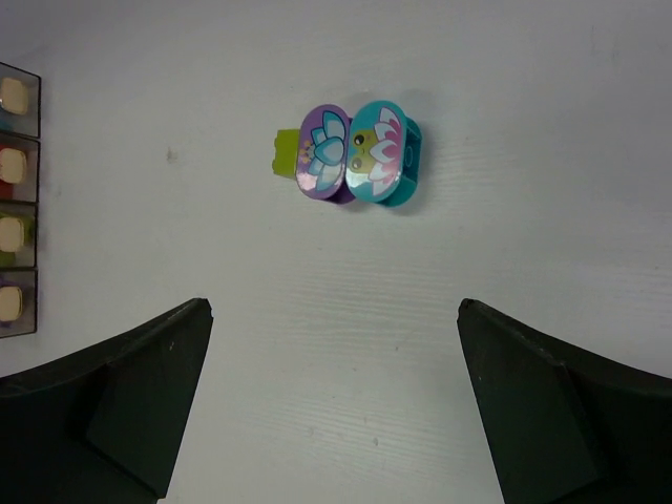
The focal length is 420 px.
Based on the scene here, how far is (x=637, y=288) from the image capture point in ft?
0.70

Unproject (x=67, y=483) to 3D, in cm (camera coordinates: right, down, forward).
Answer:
(-4.8, 4.2, 7.4)

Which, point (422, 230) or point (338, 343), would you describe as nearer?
point (422, 230)

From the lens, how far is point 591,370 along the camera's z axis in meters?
0.08

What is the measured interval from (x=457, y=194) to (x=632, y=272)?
0.336 feet

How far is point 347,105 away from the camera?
29.8cm

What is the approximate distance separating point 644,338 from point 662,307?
0.02 metres

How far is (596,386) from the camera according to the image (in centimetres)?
7.1

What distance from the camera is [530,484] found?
9.4cm

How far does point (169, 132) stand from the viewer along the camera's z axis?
0.39 metres

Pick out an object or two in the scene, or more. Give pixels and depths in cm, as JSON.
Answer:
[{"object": "cyan", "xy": [379, 152], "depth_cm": 25.2}]

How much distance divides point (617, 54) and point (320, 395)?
0.28m

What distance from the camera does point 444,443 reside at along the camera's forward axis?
0.26m

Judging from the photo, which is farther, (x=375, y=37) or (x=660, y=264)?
(x=375, y=37)

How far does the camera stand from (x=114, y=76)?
432mm

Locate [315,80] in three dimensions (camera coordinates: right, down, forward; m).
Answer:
(-0.013, -0.128, 0.312)

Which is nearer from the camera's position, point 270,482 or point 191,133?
point 270,482

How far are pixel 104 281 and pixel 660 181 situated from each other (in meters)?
0.47
